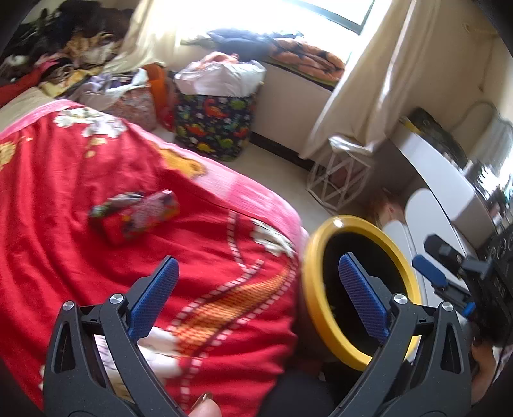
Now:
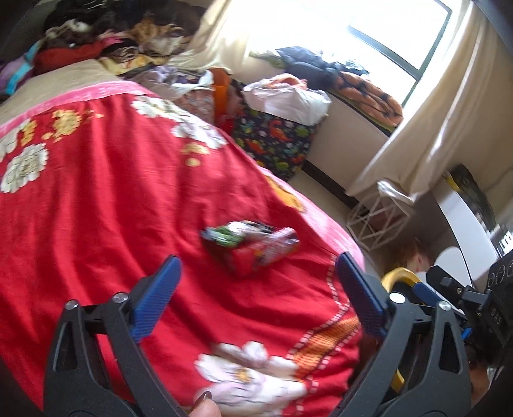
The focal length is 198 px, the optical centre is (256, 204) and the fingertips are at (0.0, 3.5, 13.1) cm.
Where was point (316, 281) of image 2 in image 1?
[212, 242]
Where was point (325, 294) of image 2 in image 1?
[224, 256]
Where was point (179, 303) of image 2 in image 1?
[62, 272]
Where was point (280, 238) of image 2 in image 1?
[152, 201]
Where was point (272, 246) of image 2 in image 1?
[141, 210]
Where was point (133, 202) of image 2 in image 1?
[41, 199]
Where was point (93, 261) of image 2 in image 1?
[14, 249]
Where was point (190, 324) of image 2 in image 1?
[72, 291]
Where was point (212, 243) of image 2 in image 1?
[93, 218]
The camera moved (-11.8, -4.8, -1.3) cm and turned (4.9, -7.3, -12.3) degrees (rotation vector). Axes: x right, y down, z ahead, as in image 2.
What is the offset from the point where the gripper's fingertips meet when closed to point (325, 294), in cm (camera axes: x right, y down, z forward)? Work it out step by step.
Match in image 1: (224, 256)
Lens distortion: too large to triangulate
Depth ≈ 23.7 cm
Right of the camera ≈ 9.4 cm
Down from the camera ≈ 12.2 cm
From the fingertips = (right, down, depth) − fingertips = (9.4, 12.2, 23.7) − (0.0, 3.5, 13.1) = (9.4, 8.7, 10.6) cm
Would the fingertips close on that exact spot? no
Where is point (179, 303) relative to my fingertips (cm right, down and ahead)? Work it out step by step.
Match in image 1: (62, 272)
Lens distortion: too large to triangulate
Depth ≈ 14.8 cm
Right of the camera ≈ -6.7 cm
Down from the camera ≈ 8.7 cm
From the fingertips = (right, down, depth) − fingertips = (-6.7, 8.7, 14.8) − (0.0, 3.5, 13.1) = (-6.7, 5.2, 1.7) cm
Would the fingertips close on that exact spot? no
